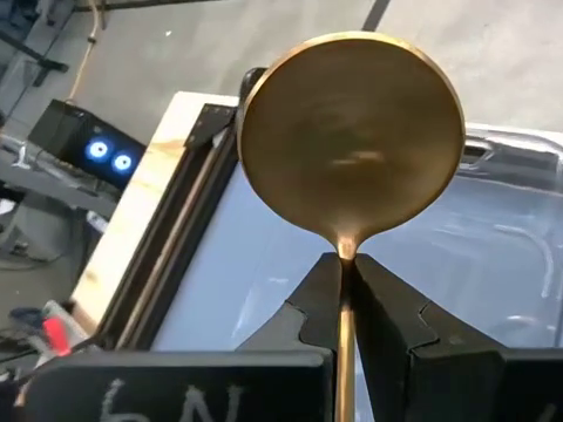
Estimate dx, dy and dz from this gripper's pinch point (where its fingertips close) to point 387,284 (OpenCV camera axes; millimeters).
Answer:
(3, -2, -26)

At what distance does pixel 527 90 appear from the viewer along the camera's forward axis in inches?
42.51

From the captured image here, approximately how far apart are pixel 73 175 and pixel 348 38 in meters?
1.846

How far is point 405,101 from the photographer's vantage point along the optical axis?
10.0 centimetres

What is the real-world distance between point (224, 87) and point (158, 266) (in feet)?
5.617

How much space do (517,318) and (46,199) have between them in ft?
8.584

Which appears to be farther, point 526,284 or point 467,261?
point 467,261

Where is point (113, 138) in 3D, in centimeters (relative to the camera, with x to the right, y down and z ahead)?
(-73.4, -31.8, 174.4)

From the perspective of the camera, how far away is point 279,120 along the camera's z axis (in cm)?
10.5

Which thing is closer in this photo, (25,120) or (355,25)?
(355,25)

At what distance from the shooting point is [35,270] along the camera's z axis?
218.7 centimetres

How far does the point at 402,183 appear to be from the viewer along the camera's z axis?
10.5 cm

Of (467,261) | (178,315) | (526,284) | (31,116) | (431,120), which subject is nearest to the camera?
(431,120)

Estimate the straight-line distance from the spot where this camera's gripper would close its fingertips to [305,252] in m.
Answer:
0.230

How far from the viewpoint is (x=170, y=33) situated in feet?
8.443

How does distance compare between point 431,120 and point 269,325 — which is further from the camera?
point 431,120

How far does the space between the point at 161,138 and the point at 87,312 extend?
241mm

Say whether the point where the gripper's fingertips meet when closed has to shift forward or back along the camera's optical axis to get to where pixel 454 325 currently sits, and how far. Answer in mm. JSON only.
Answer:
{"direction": "back", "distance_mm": 44}

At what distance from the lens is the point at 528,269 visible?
0.758ft

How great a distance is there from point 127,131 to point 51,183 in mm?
1196

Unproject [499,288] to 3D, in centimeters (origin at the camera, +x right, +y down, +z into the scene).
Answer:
(14.3, 5.1, 23.8)

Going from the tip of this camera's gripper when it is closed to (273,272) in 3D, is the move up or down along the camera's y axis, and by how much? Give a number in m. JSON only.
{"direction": "down", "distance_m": 0.038}

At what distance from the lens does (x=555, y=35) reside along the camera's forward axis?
1.088m

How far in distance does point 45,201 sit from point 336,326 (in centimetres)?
268.5

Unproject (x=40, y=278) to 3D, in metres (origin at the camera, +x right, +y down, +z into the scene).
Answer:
(-1.270, 0.357, 2.136)

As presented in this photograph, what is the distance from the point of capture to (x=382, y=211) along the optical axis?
0.345 ft

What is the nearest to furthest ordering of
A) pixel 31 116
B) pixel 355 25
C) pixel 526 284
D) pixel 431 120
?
pixel 431 120
pixel 526 284
pixel 355 25
pixel 31 116
